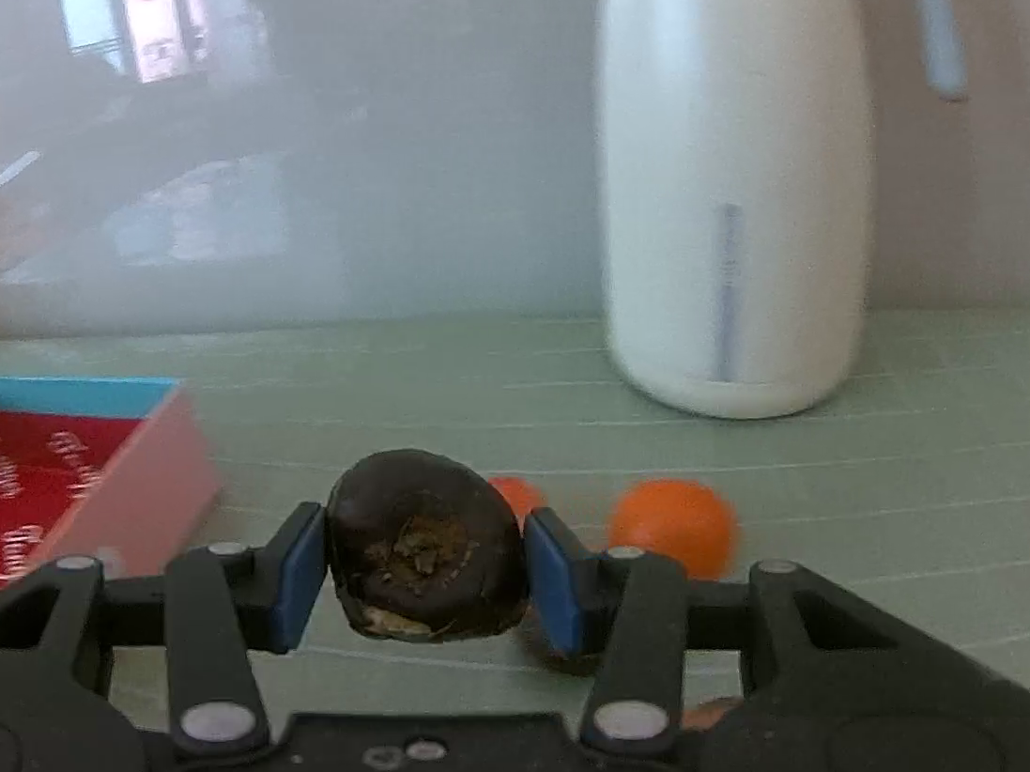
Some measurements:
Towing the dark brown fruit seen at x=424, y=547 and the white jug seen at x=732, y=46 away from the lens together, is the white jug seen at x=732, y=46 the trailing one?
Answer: No.
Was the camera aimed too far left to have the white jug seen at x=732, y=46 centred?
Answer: Yes.
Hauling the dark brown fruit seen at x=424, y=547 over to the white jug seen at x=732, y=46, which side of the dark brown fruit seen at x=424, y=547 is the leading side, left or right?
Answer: Right.
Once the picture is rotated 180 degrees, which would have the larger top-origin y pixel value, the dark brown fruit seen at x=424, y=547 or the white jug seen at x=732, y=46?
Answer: The white jug.
